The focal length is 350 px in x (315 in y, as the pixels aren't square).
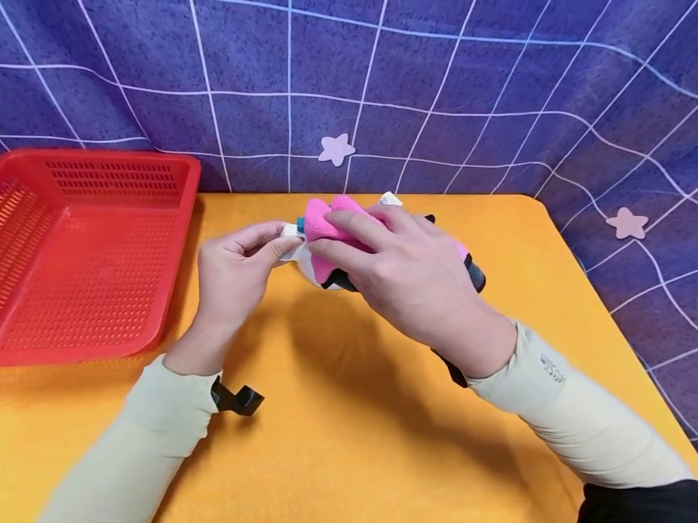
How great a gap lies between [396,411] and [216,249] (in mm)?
315

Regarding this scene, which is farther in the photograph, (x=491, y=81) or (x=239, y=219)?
(x=239, y=219)

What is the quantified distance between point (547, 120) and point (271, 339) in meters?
0.608

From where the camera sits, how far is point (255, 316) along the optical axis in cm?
50.1

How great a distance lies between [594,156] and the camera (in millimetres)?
575

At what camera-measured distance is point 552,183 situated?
2.207ft

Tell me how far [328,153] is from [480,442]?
51.9 centimetres

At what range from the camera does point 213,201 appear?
2.074 feet

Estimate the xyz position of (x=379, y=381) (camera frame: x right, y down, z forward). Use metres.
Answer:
(0.042, 0.179, 0.462)

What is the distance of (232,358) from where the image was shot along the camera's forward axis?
46.3cm

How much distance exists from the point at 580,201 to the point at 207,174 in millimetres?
676

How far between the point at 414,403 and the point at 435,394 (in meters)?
0.031

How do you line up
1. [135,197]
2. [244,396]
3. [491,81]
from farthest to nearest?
[135,197] → [491,81] → [244,396]

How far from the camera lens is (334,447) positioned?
0.413 metres

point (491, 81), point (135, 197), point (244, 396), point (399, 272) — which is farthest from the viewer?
point (135, 197)

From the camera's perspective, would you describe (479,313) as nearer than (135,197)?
Yes

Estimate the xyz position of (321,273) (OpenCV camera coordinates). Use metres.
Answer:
(-0.024, 0.011, 0.303)

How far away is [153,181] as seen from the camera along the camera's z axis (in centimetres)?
57.1

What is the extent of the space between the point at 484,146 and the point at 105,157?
1.985ft

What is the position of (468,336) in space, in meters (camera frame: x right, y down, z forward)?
(0.087, 0.061, 0.250)

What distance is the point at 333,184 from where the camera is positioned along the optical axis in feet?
2.134

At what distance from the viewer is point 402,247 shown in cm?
24.3

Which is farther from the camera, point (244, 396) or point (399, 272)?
point (244, 396)
